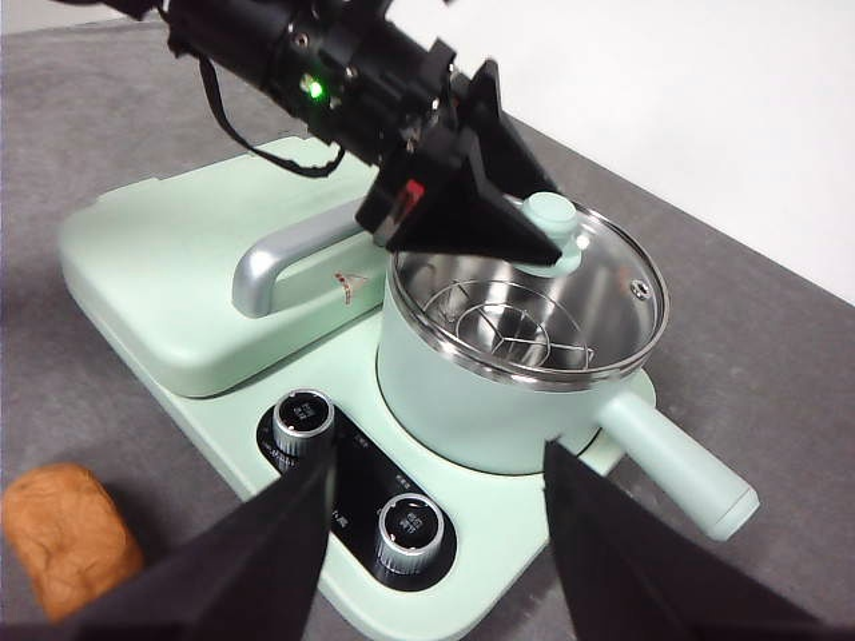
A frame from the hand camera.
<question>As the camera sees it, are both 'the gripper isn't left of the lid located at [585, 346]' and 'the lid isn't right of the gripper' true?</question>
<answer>No.</answer>
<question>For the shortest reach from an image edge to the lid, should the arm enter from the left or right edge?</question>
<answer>Right.</answer>
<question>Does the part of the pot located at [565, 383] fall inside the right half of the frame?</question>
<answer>Yes.</answer>
